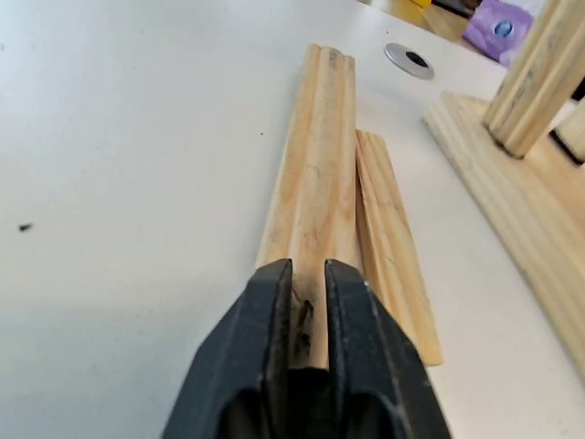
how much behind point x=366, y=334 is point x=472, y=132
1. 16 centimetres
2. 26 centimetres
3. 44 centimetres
1
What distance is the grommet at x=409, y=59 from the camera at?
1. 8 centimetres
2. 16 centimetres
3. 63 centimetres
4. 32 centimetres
4
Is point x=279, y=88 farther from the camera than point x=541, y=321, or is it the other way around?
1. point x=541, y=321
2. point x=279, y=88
2
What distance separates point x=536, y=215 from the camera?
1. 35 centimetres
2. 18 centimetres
2
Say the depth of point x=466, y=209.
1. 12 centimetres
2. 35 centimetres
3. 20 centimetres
3
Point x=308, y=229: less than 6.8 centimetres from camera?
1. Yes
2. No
2
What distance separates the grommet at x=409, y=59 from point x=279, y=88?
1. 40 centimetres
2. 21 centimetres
2
